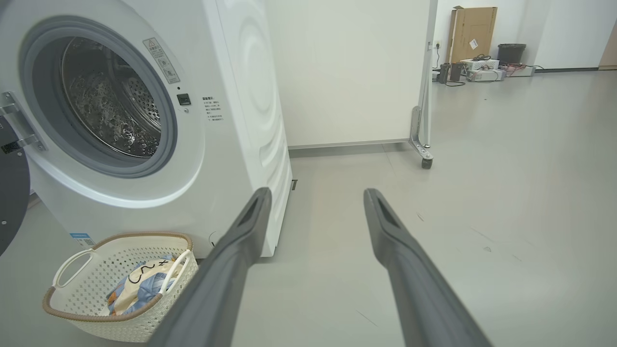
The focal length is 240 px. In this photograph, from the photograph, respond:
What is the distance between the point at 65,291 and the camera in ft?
1.60

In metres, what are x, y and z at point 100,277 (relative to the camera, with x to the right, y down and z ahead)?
(-0.513, 0.266, 0.567)

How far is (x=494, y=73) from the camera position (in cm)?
220.1

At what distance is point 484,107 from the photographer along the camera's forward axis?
5.191ft

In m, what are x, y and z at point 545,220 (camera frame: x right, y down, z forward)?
(0.708, 0.147, 0.676)

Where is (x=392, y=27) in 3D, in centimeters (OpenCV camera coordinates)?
(30.6, -51.5, 84.5)

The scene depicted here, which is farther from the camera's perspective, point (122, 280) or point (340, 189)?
point (340, 189)

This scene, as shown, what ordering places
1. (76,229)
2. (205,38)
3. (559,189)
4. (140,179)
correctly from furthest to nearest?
(559,189)
(76,229)
(140,179)
(205,38)

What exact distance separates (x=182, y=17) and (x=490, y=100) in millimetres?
2049

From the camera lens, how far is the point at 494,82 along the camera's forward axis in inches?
85.21

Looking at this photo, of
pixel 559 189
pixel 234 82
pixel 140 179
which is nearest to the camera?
pixel 234 82

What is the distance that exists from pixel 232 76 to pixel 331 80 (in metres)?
0.61

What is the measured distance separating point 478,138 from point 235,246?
1438 mm

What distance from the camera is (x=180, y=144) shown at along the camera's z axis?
48.6cm

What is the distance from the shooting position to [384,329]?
0.48 m

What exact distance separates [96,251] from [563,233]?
1.24 m

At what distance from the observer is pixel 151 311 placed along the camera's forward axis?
42.2 centimetres

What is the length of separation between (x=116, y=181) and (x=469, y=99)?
7.063 feet

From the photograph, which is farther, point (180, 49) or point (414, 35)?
point (414, 35)

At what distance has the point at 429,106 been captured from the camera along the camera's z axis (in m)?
1.02

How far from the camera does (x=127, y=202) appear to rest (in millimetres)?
565

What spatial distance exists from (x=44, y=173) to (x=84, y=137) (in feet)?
0.44

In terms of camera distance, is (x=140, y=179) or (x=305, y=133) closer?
(x=140, y=179)
